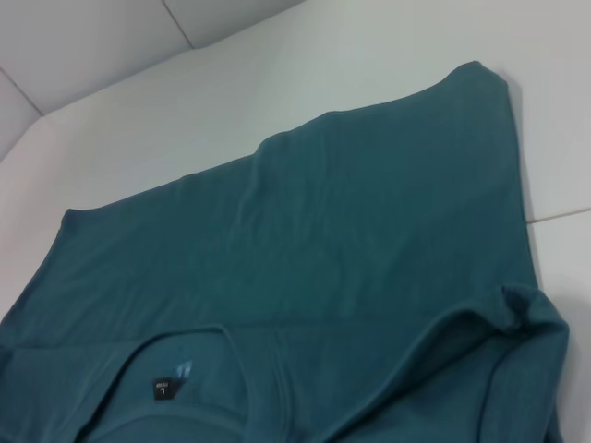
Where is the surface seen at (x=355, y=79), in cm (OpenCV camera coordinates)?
(5.7, -15.3, 59.7)

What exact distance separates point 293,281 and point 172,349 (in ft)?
0.35

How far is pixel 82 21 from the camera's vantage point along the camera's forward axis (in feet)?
3.12

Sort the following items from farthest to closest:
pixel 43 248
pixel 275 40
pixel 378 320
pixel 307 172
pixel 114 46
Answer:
pixel 114 46 > pixel 275 40 > pixel 43 248 > pixel 307 172 > pixel 378 320

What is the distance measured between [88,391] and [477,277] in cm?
31.2

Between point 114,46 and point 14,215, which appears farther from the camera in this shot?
point 114,46

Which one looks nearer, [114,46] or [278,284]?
[278,284]

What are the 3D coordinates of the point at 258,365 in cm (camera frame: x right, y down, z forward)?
(-2.9, 9.5, 37.7)

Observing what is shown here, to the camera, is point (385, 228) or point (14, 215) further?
point (14, 215)

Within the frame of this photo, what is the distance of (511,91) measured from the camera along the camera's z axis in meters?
0.45

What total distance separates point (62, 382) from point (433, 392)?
32.4 centimetres

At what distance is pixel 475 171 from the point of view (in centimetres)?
40.8

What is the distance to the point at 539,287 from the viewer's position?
0.32m

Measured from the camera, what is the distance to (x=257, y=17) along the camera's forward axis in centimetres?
88.5

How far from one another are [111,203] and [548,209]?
19.70 inches

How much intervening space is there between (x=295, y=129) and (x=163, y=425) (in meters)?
0.32

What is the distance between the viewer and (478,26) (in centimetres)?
55.2

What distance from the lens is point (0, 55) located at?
103.3 cm

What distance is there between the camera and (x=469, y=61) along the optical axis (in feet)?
1.69

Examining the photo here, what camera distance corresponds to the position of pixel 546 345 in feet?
0.87

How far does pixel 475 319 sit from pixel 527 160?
0.511 ft

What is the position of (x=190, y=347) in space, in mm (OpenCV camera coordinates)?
(-83, 94, 422)

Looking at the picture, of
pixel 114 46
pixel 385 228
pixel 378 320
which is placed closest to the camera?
pixel 378 320
